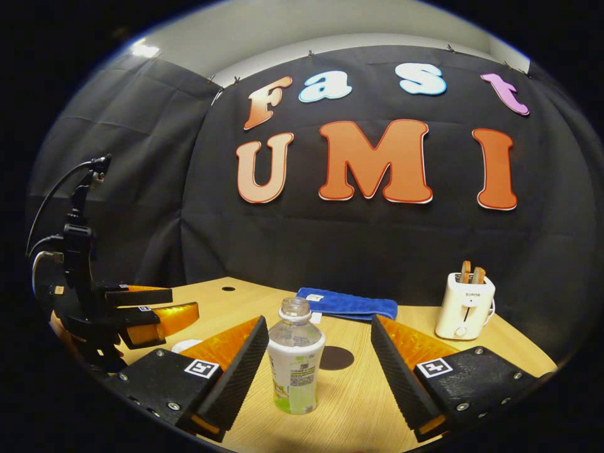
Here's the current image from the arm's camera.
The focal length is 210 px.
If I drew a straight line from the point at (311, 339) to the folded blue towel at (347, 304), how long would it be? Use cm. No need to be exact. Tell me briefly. Roughly 42 cm in a straight line.
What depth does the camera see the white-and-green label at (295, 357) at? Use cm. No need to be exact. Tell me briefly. The camera is 15 cm from the white-and-green label at (295, 357).
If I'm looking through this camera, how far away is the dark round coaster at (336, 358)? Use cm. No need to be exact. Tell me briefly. Somewhere near 31 cm.
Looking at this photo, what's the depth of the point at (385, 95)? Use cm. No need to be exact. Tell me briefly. The camera is 53 cm from the point at (385, 95).
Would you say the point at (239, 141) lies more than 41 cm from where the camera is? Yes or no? Yes
